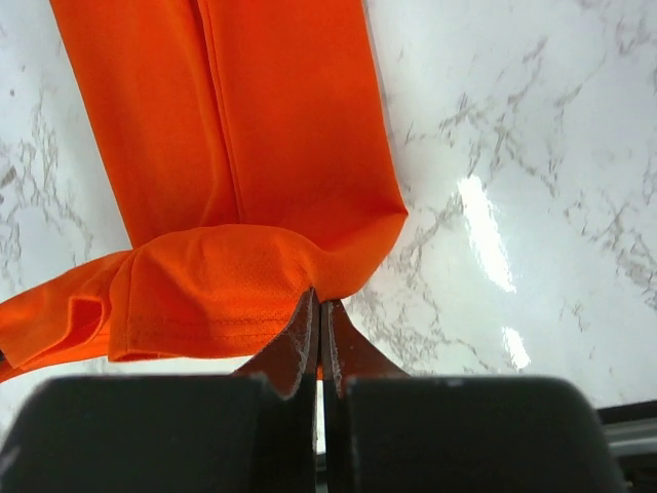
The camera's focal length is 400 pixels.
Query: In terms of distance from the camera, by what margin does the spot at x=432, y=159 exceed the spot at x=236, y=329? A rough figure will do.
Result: 9 centimetres
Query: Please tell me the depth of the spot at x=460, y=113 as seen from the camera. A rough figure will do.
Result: 25 centimetres
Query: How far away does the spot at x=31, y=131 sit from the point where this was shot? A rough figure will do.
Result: 33 centimetres
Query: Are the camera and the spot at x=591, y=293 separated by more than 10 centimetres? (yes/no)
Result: yes
